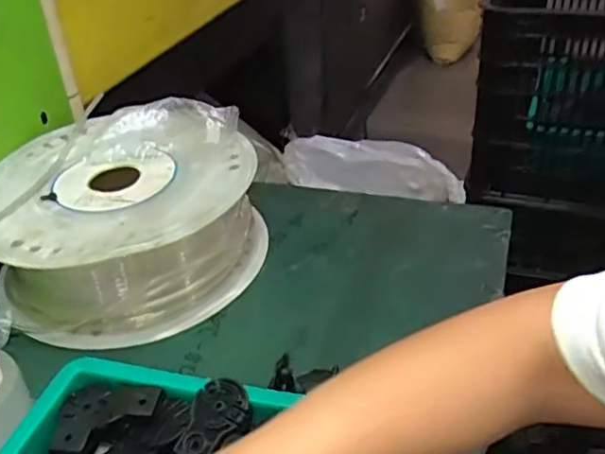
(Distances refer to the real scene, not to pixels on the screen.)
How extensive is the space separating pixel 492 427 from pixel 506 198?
2.391 feet

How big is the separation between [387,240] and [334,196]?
0.376ft

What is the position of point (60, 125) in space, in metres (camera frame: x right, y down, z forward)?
(-0.313, -0.132, 0.821)

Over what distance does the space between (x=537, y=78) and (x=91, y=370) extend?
0.69m

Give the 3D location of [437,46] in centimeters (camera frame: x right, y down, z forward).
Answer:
(59.0, -79.0, 282.6)

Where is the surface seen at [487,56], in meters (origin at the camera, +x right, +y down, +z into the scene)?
(0.243, -0.224, 0.848)

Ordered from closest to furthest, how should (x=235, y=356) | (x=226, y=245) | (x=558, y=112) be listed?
1. (x=235, y=356)
2. (x=226, y=245)
3. (x=558, y=112)

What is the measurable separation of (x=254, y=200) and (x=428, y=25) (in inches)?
82.70

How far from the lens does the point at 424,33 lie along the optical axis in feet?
9.07

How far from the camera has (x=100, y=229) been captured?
60.9 centimetres

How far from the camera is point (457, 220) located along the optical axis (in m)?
0.73

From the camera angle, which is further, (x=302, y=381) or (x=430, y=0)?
(x=430, y=0)

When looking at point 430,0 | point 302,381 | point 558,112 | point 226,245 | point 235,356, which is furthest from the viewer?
point 430,0

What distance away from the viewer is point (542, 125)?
949mm

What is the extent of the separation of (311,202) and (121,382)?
368mm

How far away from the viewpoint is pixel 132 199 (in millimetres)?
650

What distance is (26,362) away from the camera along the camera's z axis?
622 mm

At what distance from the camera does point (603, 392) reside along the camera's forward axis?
0.32 meters

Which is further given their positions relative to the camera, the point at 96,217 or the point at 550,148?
the point at 550,148

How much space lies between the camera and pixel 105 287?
64.0 centimetres

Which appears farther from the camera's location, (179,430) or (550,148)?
(550,148)

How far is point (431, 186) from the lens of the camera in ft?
5.29

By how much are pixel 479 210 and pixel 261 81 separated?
1.09 metres
